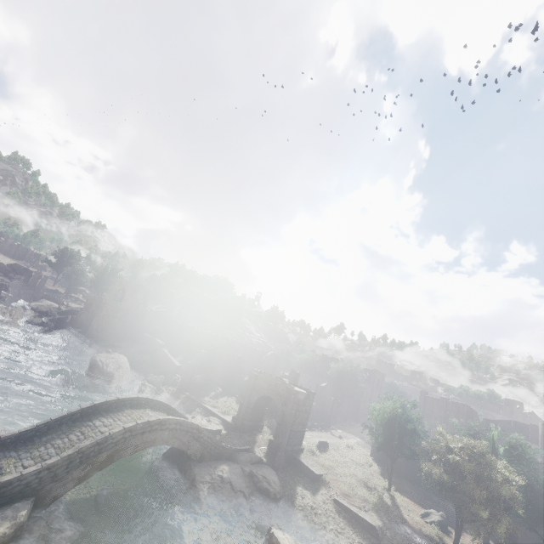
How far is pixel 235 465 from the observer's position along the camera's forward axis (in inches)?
841

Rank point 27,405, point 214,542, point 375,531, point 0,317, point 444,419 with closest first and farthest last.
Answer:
point 214,542 < point 375,531 < point 27,405 < point 0,317 < point 444,419

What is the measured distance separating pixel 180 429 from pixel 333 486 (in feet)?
50.3

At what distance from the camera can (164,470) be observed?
64.1 feet

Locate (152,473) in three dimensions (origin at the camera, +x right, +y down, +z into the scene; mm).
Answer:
(-8706, 14716, 19828)

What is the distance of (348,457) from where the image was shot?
3266cm

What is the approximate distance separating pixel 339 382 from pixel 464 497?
4727cm

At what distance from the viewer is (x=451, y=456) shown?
68.6 ft

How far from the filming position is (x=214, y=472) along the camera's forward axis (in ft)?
65.1

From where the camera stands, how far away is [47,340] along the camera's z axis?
42500mm

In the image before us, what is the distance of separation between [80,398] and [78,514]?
18.0 meters

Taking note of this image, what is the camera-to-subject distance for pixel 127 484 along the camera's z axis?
59.6 feet

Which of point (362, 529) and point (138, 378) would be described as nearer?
point (362, 529)

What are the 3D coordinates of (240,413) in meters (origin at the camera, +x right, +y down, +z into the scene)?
(-3.58, 15.91, 30.58)

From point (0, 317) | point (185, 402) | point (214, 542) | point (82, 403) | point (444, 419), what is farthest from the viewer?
point (444, 419)

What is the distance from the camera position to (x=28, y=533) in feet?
37.3

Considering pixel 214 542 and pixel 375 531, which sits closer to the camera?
pixel 214 542

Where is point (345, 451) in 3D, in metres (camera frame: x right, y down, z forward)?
(9.38, 22.93, 34.69)

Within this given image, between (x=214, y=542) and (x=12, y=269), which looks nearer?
(x=214, y=542)

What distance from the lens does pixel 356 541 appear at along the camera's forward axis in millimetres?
18922

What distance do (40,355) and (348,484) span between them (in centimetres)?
4091

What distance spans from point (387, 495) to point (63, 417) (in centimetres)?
2841

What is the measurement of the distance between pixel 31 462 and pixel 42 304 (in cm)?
5224
